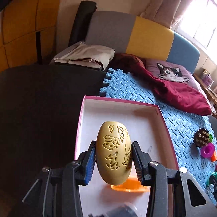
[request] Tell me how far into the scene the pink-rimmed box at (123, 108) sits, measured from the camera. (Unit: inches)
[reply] 9 in
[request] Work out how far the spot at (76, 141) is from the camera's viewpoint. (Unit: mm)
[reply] 153 mm
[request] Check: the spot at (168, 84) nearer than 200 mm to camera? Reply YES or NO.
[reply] NO
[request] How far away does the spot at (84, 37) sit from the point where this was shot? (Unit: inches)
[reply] 31 in
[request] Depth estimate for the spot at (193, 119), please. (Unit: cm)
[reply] 30 cm
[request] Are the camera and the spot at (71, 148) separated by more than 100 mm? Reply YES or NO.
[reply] YES
